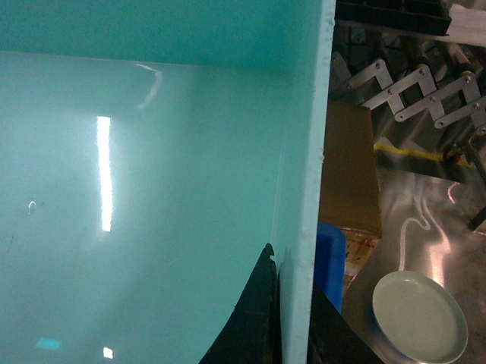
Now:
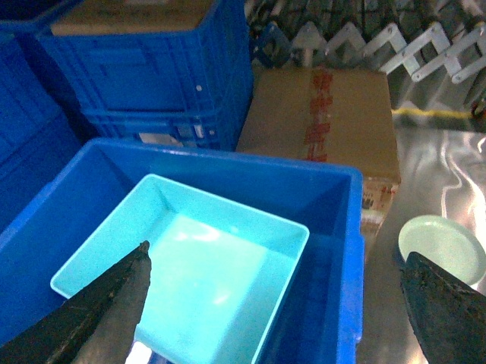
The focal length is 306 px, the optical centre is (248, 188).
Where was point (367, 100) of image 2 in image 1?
[349, 137]
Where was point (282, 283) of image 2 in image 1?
out of view
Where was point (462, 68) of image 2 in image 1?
[446, 114]
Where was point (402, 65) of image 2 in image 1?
[386, 103]
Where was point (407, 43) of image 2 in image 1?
[393, 81]
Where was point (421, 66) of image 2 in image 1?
[405, 106]
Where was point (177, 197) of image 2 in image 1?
hidden
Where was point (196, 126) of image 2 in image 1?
hidden
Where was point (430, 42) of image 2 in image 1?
[416, 84]
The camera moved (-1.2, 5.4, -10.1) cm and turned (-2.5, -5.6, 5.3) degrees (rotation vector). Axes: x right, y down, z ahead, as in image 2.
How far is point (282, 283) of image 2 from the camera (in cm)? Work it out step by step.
Match in image 1: out of view, so can't triangulate
Estimated depth ≈ 50.4 cm
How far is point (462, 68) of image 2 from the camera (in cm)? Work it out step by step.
Match in image 1: (446, 114)
Lens distortion: small
With the camera's turn undone = (446, 114) rotated by (2.5, 5.6, -5.3) degrees = (485, 73)
Shift in x = 485 - 462 = 23 px
Pixels from centre = 485 - 248 = 237 px
Depth = (focal length × move right - pixels from centre × move ahead) / shift = (306 × (-1.2) - 237 × (-10.1)) / 23 = (-367.2 - (-2393.7)) / 23 = 2026.5 / 23 = 88.1 cm
